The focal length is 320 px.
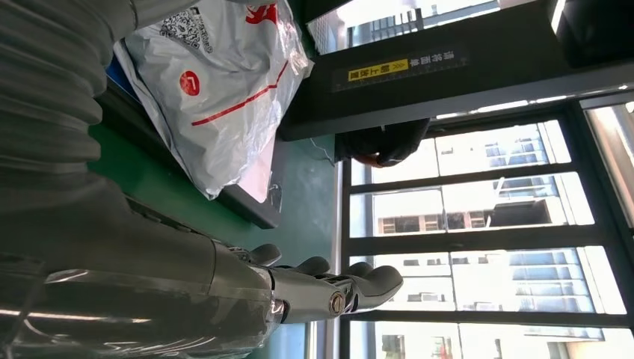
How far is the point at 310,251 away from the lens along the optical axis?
0.54 m
